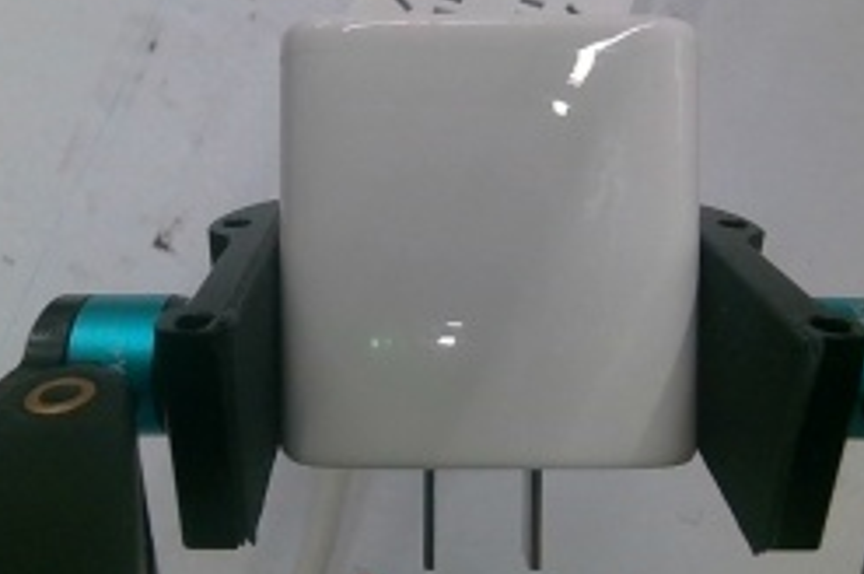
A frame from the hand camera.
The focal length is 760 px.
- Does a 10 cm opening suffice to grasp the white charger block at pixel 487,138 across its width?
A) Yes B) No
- A
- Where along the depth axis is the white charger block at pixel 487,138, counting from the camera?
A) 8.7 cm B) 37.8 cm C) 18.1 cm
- A
